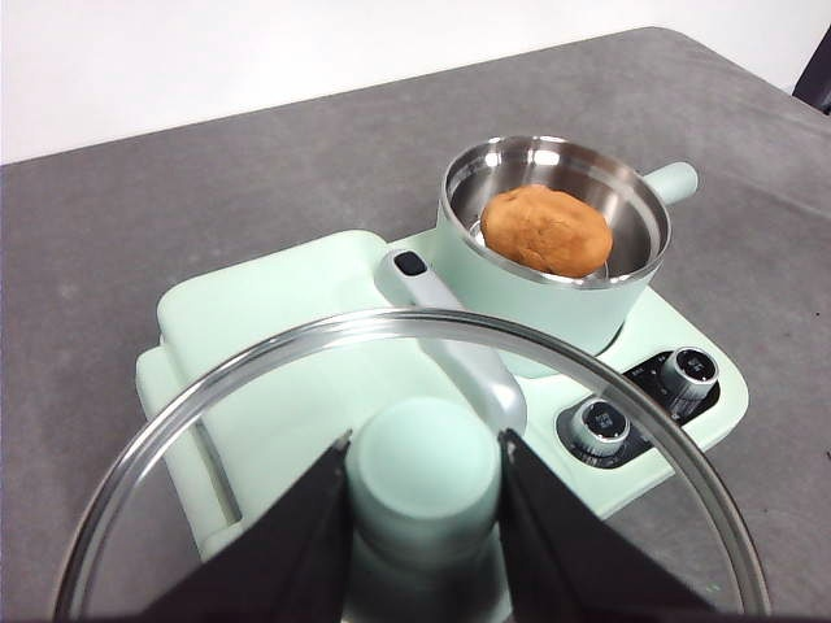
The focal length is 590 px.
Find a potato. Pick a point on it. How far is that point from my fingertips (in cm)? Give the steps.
Where the fingertips would meet: pixel (430, 453), depth ≈ 12.3 cm
Potato: pixel (545, 230), depth ≈ 38.8 cm
Forward = object depth − fingertip depth = 38.8 − 12.3 = 26.5 cm
Right of the fingertips ≈ 7.8 cm
Down from the fingertips ≈ -8.4 cm
Total distance = √(forward² + right² + down²) = √(26.5² + 7.8² + (-8.4)²) = 28.9 cm
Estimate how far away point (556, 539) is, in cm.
8.1
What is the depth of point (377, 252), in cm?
42.2
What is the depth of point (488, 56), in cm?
83.6
